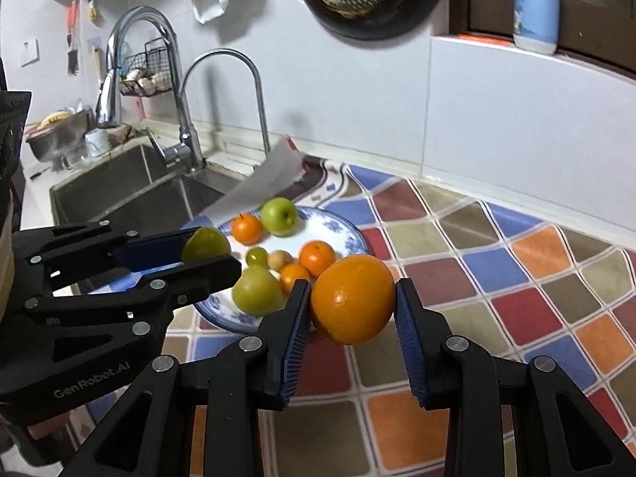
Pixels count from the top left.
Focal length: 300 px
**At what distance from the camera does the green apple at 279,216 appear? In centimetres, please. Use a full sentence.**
The green apple at 279,216 has a depth from the camera of 36.8 cm.

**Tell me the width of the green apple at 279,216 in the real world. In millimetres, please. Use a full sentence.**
Edge to edge, the green apple at 279,216 spans 48 mm.

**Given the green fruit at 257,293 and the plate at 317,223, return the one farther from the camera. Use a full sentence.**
Out of the green fruit at 257,293 and the plate at 317,223, the one further from the camera is the plate.

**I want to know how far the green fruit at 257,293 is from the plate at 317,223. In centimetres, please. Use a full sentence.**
The real-world distance between the green fruit at 257,293 and the plate at 317,223 is approximately 16.0 cm.

